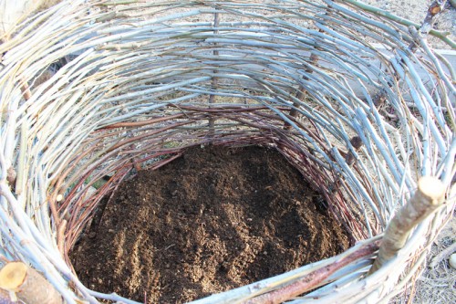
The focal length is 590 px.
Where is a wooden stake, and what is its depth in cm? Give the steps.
Location: (409, 218)
Endpoints: (367, 274), (439, 180)
Span in pixels = sqrt((439 - 367)^2 + (274 - 180)^2) = 118 px
Actual span: about 23.9 cm
Distance = focal length * actual span / span in pixels = 590 * 23.9 / 118 = 119.5 cm
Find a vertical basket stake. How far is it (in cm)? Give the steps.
Location: (214, 78)
Endpoints: (211, 141), (216, 13)
Span in pixels = sqrt((216 - 211)^2 + (141 - 13)^2) = 128 px
Actual span: about 45.9 cm
Distance = focal length * actual span / span in pixels = 590 * 45.9 / 128 = 211.6 cm
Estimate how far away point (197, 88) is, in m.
2.070
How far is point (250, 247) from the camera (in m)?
1.848
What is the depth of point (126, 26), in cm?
184.6
